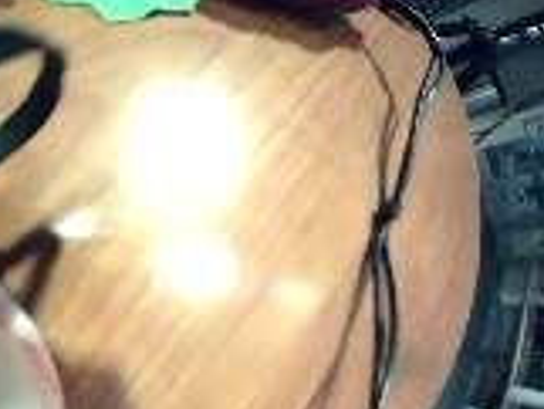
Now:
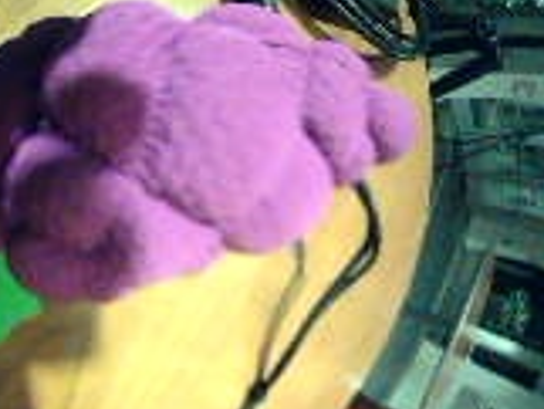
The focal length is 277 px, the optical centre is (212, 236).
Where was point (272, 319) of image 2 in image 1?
[377, 141]
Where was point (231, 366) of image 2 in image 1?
[354, 174]
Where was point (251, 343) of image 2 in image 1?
[366, 155]
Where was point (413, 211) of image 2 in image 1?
[459, 134]
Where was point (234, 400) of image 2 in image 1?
[364, 232]
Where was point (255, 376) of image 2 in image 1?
[378, 203]
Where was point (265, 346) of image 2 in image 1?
[379, 167]
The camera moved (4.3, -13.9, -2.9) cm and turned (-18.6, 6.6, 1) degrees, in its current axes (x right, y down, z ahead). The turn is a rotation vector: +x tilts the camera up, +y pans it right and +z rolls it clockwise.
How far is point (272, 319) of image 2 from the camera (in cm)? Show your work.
In image 1: (377, 141)
Lens distortion: too large to triangulate
Depth by eye: about 14.3 cm
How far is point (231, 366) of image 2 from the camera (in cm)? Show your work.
In image 1: (354, 174)
Lens distortion: too large to triangulate
Depth by eye: about 13.9 cm
